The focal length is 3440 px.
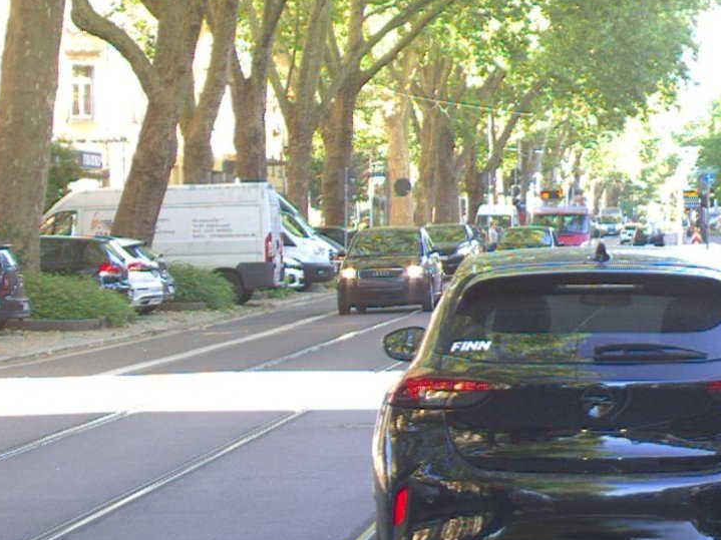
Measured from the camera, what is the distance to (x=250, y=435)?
2494cm

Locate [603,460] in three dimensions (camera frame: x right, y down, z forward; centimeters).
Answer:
(85, 66, 1196)

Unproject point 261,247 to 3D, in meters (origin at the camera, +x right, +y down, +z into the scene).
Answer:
(-2.00, -0.44, 69.62)

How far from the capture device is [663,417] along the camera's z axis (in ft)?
39.4

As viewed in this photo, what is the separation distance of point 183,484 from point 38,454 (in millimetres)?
3052

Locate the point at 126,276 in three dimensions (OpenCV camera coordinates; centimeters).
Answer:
(-374, 10, 5549)

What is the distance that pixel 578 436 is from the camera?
12014 millimetres

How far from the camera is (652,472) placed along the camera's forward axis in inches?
470

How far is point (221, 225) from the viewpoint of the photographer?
2743 inches

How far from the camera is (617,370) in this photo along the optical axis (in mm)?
12140

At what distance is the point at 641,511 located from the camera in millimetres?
11893

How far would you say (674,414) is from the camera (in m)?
11.9

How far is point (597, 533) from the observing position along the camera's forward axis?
469 inches
